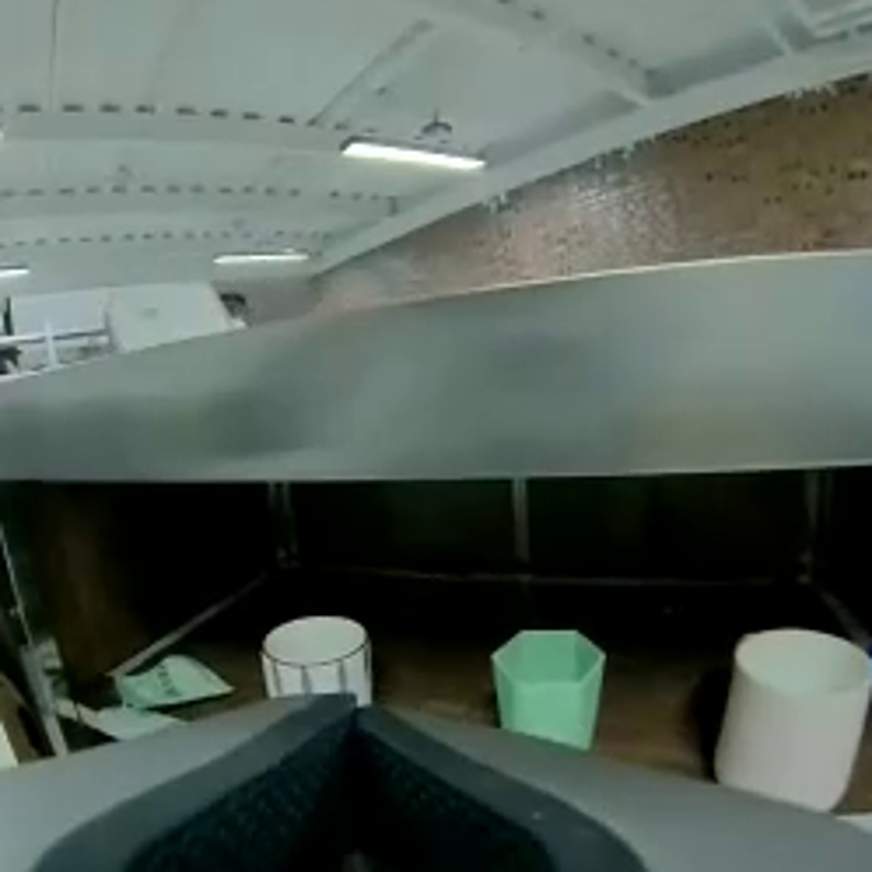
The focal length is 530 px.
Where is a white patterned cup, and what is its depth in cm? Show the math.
Location: (313, 660)
Edges: (264, 661), (369, 661)
Size in the image = 369 - 264 = 105 px
True size: about 7.2 cm
Distance = focal length * true size / size in the image = 530 * 7.2 / 105 = 36.3 cm
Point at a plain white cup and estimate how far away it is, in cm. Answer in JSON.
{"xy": [793, 719], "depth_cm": 22.3}
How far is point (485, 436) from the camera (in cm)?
21.6
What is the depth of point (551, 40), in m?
2.522
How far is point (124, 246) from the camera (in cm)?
514.3
